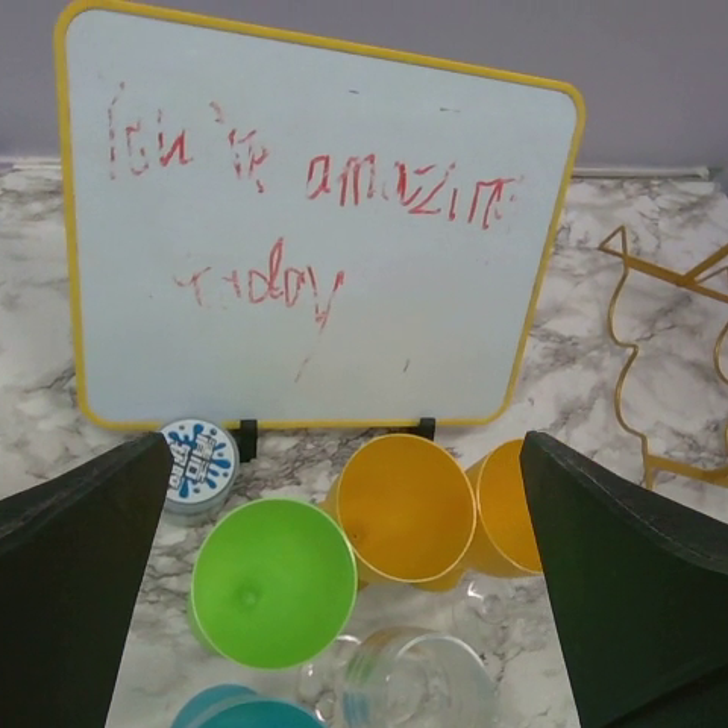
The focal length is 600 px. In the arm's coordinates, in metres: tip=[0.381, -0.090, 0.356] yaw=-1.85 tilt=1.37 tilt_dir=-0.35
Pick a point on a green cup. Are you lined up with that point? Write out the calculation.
Green cup: at (273, 575)
Where the gripper would land, going straight down: (230, 588)
Gap right in the picture ≈ 0.026 m
Gap up in the picture ≈ 0.010 m
Picture right, in the arm's axes = (cos(yaw), sin(yaw)) = (cos(-1.85), sin(-1.85)) = (-0.276, -0.961)
Picture up, in the arm's axes = (-sin(yaw), cos(yaw)) = (0.961, -0.276)
Move = gap right * picture right + gap up * picture up = 0.026 * (-0.276, -0.961) + 0.010 * (0.961, -0.276) = (0.002, -0.028) m
Target = tip + move = (0.381, -0.090) + (0.002, -0.028) = (0.383, -0.118) m
Length of the move = sqrt(0.002^2 + (-0.028)^2) = 0.028 m
Lined up (within 0.02 m)? 0.028 >= 0.02, so no
